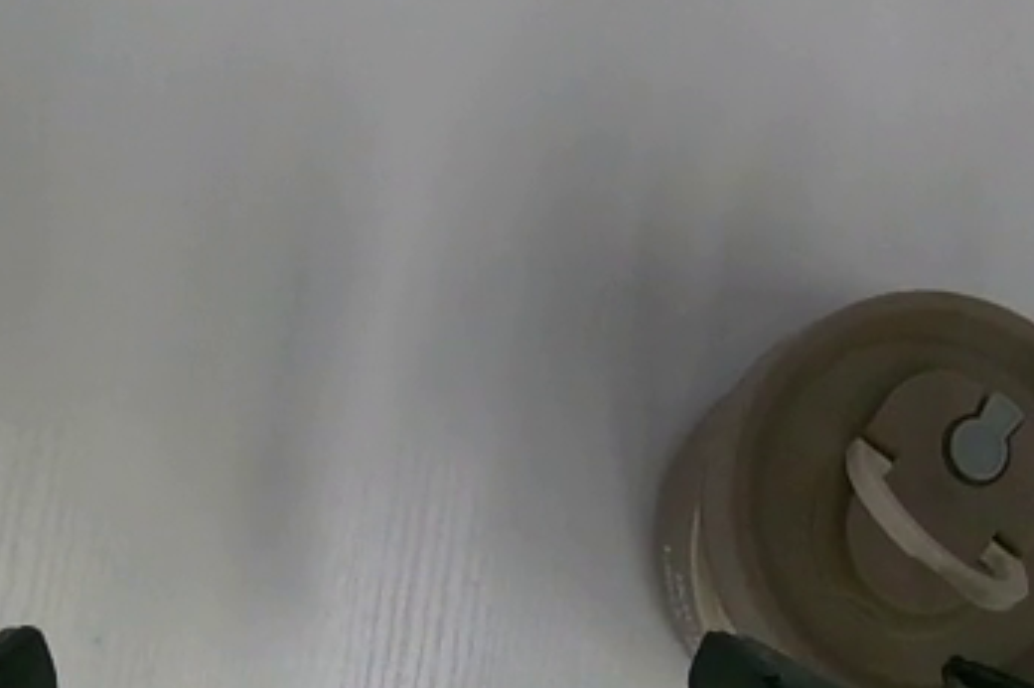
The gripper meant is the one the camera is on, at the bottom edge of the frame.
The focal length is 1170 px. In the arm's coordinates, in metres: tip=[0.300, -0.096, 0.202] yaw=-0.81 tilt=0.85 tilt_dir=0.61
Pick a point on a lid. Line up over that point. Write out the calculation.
Lid: at (937, 498)
Going straight down, the gripper lands at: (272, 559)
Gap right in the picture ≈ 0.165 m
Gap up in the picture ≈ 0.021 m
Picture right, in the arm's axes = (cos(yaw), sin(yaw)) = (cos(-0.81), sin(-0.81)) = (0.689, -0.724)
Picture up, in the arm's axes = (-sin(yaw), cos(yaw)) = (0.724, 0.689)
Move = gap right * picture right + gap up * picture up = 0.165 * (0.689, -0.724) + 0.021 * (0.724, 0.689) = (0.129, -0.105) m
Goal = tip + move = (0.300, -0.096) + (0.129, -0.105) = (0.429, -0.201) m
Distance to move = sqrt(0.129^2 + (-0.105)^2) = 0.166 m
Lined up to begin with (within 0.02 m)? 0.166 >= 0.02, so no
